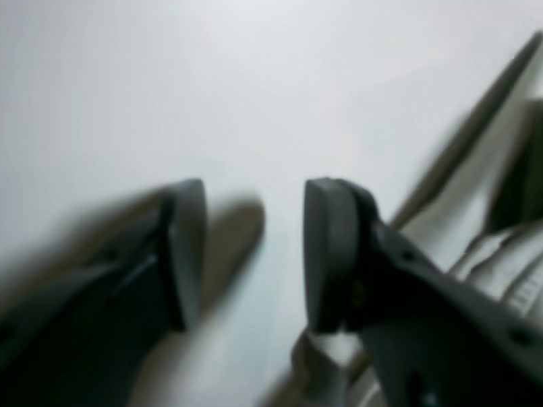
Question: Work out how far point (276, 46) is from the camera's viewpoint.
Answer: around 4.6 inches

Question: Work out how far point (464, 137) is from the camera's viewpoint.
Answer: around 6.8 inches

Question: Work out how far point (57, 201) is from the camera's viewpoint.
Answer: around 4.0 inches

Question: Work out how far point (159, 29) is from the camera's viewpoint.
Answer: around 3.9 inches

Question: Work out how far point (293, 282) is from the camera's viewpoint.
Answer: around 6.0 inches

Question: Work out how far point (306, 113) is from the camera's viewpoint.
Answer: around 5.1 inches

